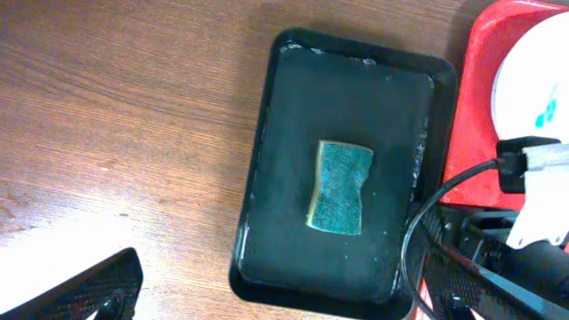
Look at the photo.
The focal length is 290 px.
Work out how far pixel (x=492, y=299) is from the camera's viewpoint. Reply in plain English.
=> From where the picture was taken, pixel (x=492, y=299) is about 6.5 cm away.
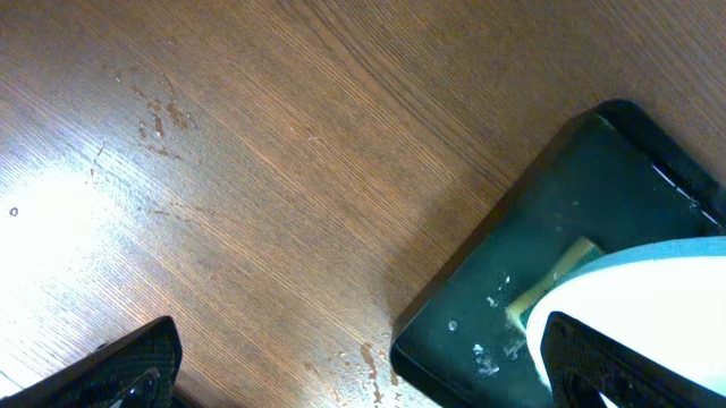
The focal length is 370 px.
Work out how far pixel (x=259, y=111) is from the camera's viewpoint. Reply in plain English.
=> From where the picture was taken, pixel (x=259, y=111) is about 30.0 cm away.
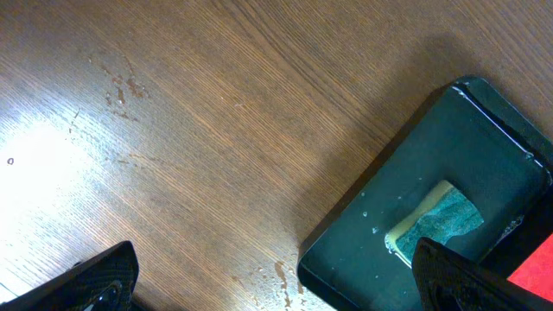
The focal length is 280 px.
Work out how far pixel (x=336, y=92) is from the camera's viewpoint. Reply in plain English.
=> From where the picture was taken, pixel (x=336, y=92) is about 30.5 cm away.
